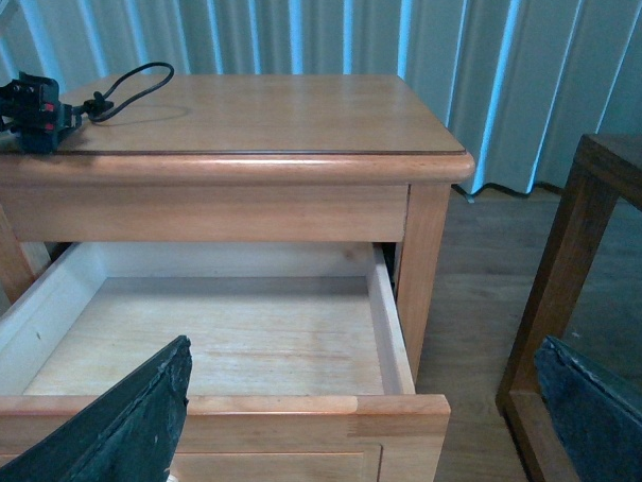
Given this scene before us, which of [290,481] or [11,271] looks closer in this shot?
[290,481]

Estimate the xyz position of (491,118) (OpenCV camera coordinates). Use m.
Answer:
(0.611, -0.438, 1.512)

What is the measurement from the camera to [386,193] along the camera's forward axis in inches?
15.15

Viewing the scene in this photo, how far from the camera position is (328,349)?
0.444 m

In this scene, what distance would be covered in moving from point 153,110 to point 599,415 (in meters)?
0.513

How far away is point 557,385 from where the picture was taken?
0.299 feet

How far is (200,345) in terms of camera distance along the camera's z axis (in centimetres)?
44.9

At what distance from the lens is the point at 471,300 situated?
1.035m

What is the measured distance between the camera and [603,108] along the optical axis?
1420mm

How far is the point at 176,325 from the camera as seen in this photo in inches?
18.69

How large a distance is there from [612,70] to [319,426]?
159.0 centimetres

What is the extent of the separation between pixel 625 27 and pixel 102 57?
5.264 ft

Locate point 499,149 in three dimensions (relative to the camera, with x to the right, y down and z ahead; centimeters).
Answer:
(65.7, -33.8, 155.7)

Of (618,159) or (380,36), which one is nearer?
(618,159)

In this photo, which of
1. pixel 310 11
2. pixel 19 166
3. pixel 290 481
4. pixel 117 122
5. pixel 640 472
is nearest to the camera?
pixel 640 472

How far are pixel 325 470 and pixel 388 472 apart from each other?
4.3 centimetres

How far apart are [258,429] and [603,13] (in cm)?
160.6

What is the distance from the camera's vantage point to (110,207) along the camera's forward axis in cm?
38.9

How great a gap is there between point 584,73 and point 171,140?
1501 mm

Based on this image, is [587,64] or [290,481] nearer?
[290,481]

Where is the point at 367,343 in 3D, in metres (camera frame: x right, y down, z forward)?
(0.050, 0.110, 0.450)

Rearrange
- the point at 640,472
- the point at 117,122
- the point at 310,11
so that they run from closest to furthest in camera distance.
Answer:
the point at 640,472, the point at 117,122, the point at 310,11

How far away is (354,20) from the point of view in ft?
4.252
